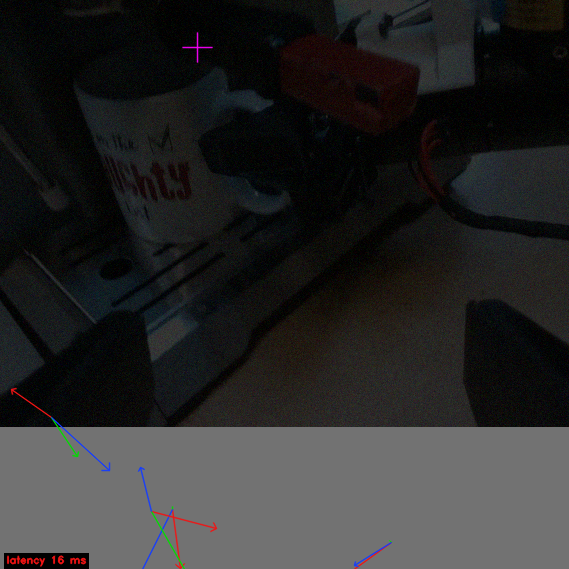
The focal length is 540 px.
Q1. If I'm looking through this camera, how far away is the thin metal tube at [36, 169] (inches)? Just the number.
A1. 12.4

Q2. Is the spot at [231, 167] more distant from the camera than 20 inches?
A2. Nope.

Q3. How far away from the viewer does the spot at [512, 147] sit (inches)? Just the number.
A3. 9.9

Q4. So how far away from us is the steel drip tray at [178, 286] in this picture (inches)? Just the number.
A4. 11.9

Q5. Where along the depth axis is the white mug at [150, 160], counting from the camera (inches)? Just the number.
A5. 11.3

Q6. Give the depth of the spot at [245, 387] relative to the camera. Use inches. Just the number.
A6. 12.3

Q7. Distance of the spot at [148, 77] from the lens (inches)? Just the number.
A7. 11.2

